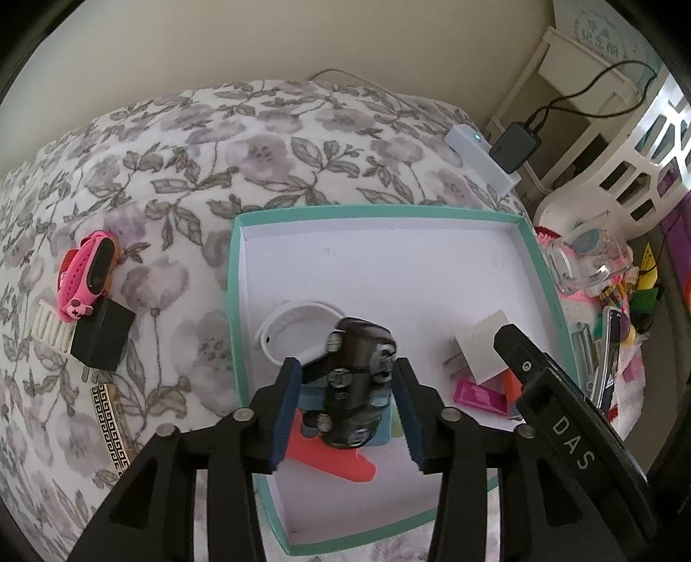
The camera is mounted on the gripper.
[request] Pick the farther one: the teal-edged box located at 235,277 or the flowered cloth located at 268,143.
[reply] That would be the flowered cloth.
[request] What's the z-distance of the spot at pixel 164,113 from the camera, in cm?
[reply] Its depth is about 23.8 cm.
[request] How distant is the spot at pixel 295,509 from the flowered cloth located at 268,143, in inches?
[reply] Looks like 12.7 in.
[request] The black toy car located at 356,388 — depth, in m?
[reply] Roughly 0.115 m.
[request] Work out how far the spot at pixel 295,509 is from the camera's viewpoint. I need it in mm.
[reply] That's 132 mm.
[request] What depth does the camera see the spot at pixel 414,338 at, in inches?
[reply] I'd estimate 7.5 in.
